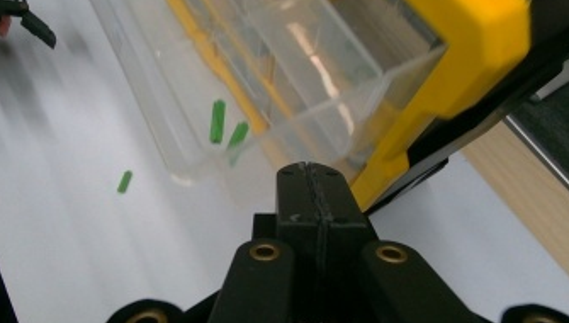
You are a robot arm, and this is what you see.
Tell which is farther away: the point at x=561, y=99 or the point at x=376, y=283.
point at x=561, y=99
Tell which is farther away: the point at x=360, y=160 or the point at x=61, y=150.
point at x=61, y=150
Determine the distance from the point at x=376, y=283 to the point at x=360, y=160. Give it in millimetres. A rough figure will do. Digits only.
154
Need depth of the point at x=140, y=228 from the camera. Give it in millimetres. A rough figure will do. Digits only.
388
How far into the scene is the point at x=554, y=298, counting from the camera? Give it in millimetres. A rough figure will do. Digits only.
392
